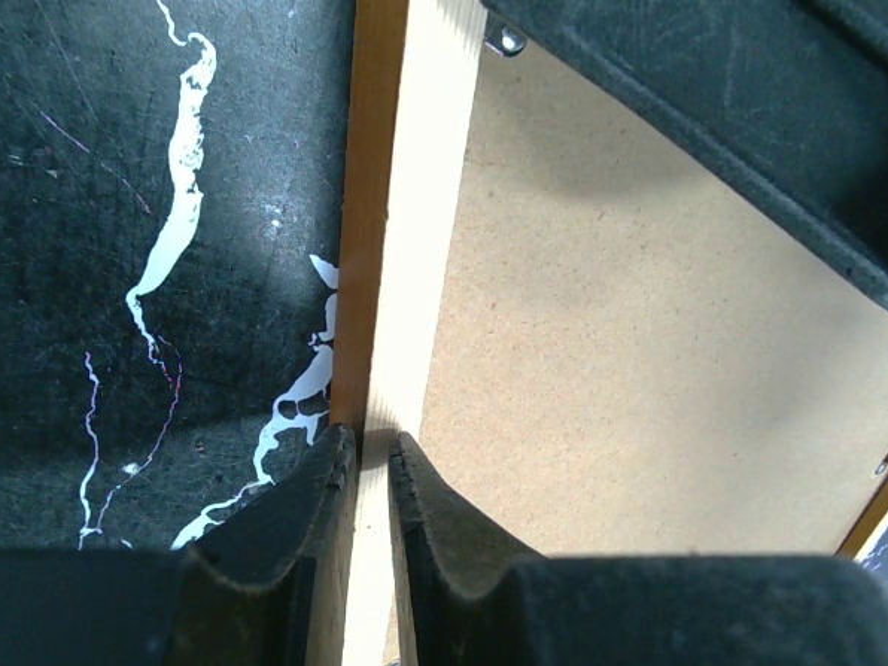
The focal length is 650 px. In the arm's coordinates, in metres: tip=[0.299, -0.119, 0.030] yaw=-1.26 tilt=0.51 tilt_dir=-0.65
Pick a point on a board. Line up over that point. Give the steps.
Board: at (49, 167)
Spot straight below the gripper: (368, 440)
Gap right in the picture ~ -0.050 m
Gap up in the picture ~ 0.066 m
Picture right, in the arm's axes = (cos(yaw), sin(yaw)) = (cos(-1.26), sin(-1.26)) = (0.306, -0.952)
Picture up, in the arm's axes = (-sin(yaw), cos(yaw)) = (0.952, 0.306)
Move = gap right * picture right + gap up * picture up = -0.050 * (0.306, -0.952) + 0.066 * (0.952, 0.306) = (0.048, 0.068) m
New position = tip + move = (0.299, -0.119) + (0.048, 0.068) = (0.347, -0.051) m
Length of the move = sqrt(0.048**2 + 0.068**2) = 0.083 m
Lined up to begin with (within 0.02 m)? 0.083 >= 0.02, so no
